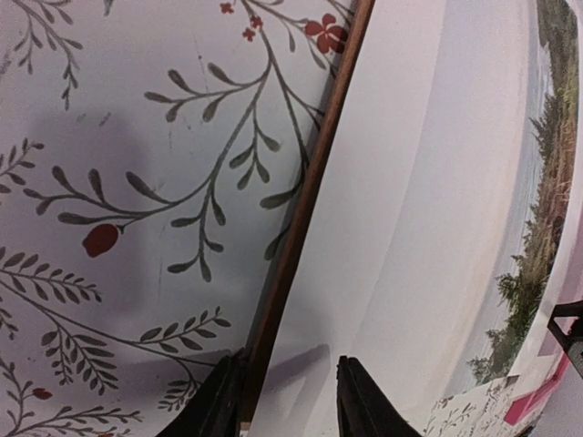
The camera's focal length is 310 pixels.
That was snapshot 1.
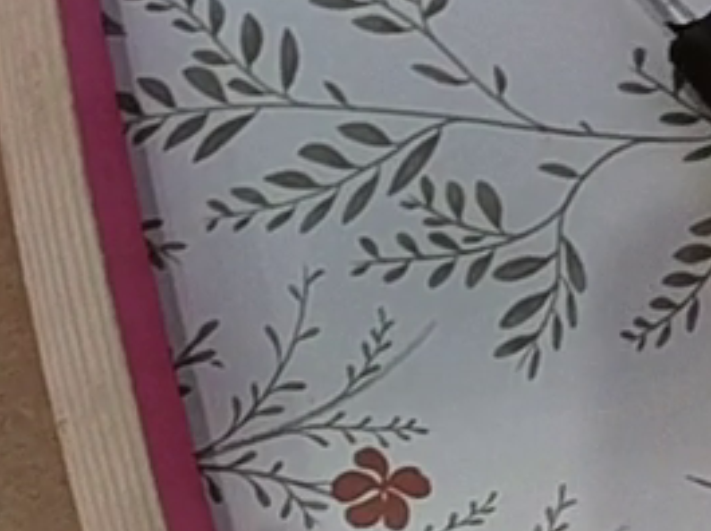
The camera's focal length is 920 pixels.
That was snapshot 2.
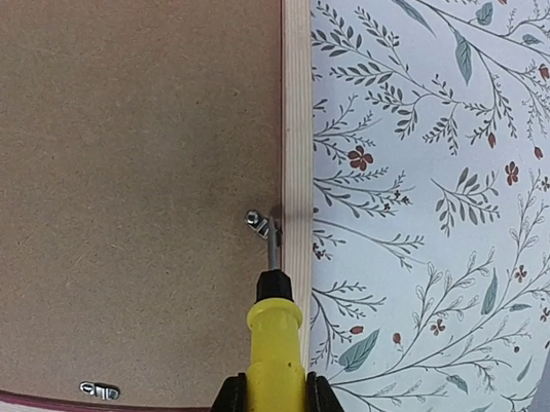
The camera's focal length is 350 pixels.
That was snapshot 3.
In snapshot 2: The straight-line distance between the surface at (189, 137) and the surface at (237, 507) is 0.063 m.
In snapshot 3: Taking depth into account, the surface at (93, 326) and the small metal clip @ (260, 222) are 0.106 m apart.
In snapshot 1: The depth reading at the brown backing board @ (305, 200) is 0.096 m.
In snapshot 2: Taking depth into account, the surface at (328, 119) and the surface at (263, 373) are 0.043 m apart.
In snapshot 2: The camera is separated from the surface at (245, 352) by 0.149 m.
